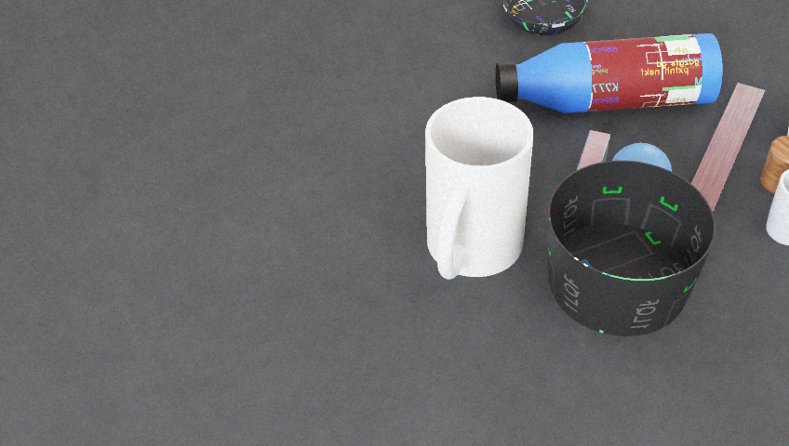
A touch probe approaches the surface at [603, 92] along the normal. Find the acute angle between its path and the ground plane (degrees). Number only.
12
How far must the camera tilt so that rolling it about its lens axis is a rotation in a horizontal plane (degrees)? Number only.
43
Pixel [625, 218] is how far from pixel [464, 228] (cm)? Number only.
12.3
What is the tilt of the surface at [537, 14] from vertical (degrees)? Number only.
90
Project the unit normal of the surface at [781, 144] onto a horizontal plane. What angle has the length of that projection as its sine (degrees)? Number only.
1
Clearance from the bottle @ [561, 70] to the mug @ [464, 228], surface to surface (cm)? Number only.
9.1
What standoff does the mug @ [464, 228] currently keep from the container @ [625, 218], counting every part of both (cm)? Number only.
1.6
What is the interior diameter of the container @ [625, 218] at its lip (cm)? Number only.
9.9
